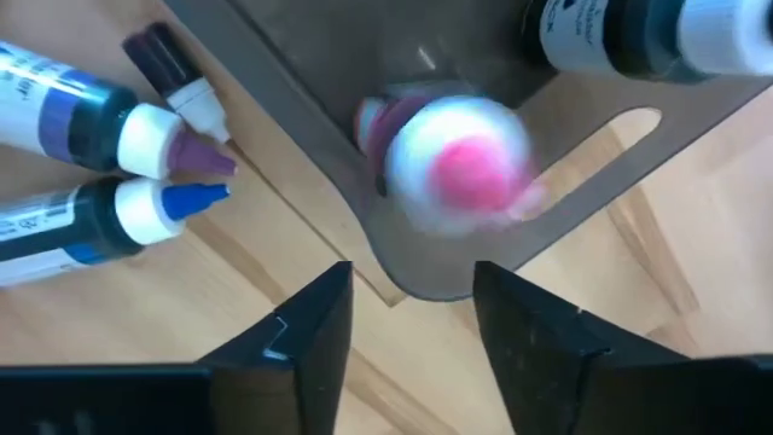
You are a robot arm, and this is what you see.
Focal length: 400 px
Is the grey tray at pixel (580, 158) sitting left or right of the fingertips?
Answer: Right
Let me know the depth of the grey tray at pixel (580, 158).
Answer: 0.199 metres
